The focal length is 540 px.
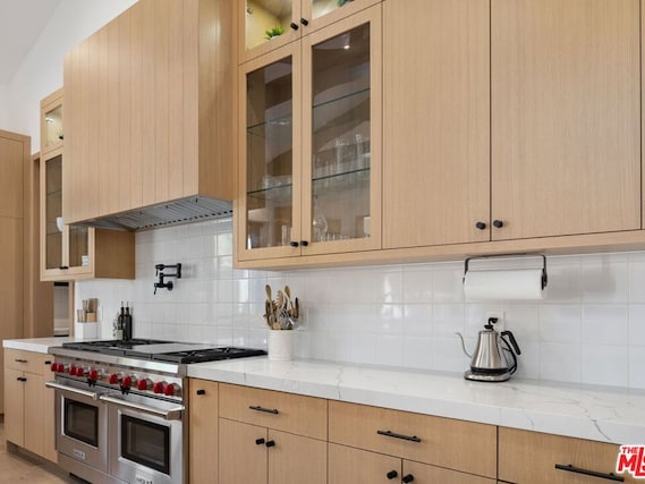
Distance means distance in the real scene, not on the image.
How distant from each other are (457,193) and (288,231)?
858 mm

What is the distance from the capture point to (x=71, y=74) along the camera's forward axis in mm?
3595

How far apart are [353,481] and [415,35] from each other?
1.62 metres

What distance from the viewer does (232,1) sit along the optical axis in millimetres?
2803

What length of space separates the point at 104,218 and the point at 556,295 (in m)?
2.63

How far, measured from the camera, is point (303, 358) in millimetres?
2729

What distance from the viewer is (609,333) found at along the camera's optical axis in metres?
1.87

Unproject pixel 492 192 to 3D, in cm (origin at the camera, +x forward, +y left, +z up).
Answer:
(181, -57, 17)

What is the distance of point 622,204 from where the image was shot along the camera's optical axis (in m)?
1.56

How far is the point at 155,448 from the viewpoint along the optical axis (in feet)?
8.61

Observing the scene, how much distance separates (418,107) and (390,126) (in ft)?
0.45

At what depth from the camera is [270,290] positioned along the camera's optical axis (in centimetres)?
271

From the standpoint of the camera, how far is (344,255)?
7.31ft

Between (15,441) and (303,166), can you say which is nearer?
(303,166)

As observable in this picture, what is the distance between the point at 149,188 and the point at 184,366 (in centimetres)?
102

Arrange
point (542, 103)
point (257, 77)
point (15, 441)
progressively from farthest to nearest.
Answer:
point (15, 441) → point (257, 77) → point (542, 103)

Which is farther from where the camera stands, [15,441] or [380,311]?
[15,441]

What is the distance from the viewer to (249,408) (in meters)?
2.18

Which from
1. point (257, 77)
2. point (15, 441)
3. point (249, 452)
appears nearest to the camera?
point (249, 452)

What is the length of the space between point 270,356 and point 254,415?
0.47m

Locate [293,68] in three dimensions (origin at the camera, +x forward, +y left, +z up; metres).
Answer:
(2.47, 0.14, 0.80)

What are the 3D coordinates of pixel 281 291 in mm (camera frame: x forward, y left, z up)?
(2765, 211, -257)

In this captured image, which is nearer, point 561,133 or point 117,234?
point 561,133
